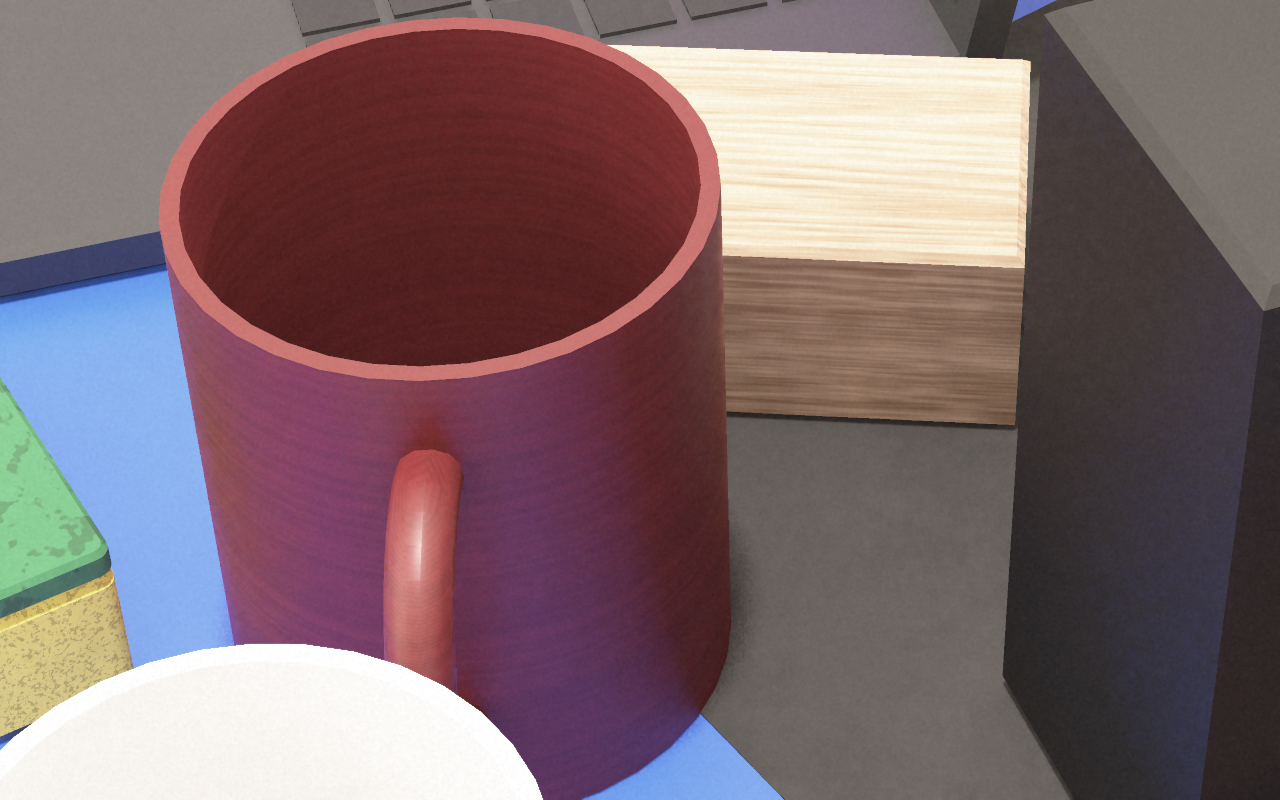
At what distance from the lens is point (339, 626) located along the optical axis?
502mm

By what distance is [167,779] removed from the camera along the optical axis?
0.417m

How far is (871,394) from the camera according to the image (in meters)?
0.585

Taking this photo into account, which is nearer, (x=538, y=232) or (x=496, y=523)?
(x=496, y=523)

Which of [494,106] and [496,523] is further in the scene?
[494,106]

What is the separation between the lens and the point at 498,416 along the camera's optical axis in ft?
1.533

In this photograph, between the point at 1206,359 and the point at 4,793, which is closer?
the point at 4,793

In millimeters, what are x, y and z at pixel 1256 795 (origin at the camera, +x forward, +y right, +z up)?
(474, 89, -57)

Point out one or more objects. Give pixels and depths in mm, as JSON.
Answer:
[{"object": "block", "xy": [866, 228], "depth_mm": 568}]

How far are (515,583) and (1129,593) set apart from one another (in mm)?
91

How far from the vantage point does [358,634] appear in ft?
1.645

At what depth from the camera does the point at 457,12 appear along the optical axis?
0.662 metres

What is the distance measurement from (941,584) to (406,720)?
6.84 inches

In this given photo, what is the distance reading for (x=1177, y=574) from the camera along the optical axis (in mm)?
455

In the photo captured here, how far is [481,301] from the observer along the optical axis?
560 mm

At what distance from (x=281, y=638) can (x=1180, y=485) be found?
0.149 meters

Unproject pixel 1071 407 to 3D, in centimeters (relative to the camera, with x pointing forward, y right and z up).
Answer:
(47.9, 6.3, -0.1)

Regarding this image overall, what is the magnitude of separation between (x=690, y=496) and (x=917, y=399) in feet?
0.297
